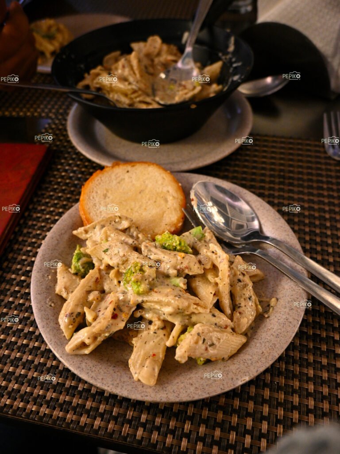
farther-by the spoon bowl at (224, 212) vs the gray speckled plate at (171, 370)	3.0 in
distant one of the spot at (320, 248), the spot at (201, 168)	The spot at (201, 168)
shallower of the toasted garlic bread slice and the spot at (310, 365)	The spot at (310, 365)
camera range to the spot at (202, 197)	17.9 in
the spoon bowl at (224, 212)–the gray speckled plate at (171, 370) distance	5.3 in
